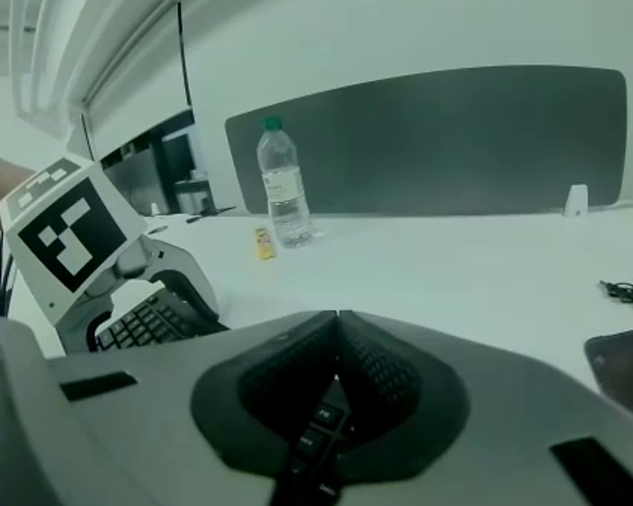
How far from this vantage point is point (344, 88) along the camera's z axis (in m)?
0.319

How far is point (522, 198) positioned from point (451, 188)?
128 mm

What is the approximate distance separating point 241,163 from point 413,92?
0.397 meters

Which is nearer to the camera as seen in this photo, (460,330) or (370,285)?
(460,330)

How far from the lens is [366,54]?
465 millimetres

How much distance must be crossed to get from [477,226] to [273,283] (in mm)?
323

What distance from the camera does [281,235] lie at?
395mm

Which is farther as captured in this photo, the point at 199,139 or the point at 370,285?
the point at 199,139

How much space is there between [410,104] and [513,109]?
167mm

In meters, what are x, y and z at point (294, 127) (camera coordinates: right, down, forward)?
(-0.047, -0.239, 0.395)

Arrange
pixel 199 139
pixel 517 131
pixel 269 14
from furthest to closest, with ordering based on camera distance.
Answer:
pixel 199 139
pixel 269 14
pixel 517 131

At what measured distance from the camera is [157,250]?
0.629 ft

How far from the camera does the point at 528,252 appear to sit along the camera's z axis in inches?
8.96

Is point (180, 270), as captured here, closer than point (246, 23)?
Yes

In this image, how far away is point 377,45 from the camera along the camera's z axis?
1.444ft

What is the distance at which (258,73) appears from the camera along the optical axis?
2.057 ft

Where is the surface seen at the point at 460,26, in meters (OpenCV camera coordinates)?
(0.359, -0.558, 0.321)

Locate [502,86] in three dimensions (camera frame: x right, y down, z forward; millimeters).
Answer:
(279, -237, 212)

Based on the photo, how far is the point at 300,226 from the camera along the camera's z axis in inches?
15.08

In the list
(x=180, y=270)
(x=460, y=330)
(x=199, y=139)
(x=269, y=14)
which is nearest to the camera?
(x=460, y=330)

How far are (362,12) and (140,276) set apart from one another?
2.505 feet

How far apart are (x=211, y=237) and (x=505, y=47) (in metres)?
0.881

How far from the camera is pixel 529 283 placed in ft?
0.625
